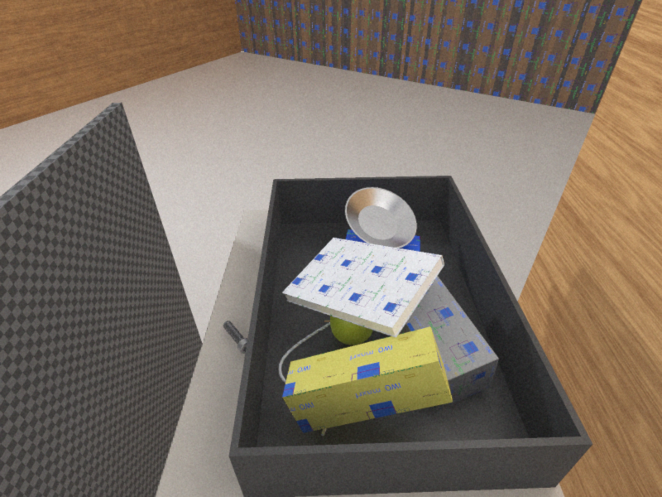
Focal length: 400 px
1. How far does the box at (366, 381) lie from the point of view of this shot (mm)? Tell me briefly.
The scene depth at the box at (366, 381) is 491 millimetres.
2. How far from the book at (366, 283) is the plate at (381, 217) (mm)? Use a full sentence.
Measured in 3D, the distance from the plate at (381, 217) to the book at (366, 283) is 254 millimetres.
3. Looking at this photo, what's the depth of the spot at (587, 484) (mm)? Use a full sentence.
The spot at (587, 484) has a depth from the camera of 900 millimetres.
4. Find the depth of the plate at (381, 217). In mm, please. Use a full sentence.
The photo places the plate at (381, 217) at a depth of 827 millimetres.
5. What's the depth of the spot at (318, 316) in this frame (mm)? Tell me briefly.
The depth of the spot at (318, 316) is 742 millimetres.
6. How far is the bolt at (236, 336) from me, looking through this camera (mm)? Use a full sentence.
As far as I can tell, the bolt at (236, 336) is 688 millimetres from the camera.
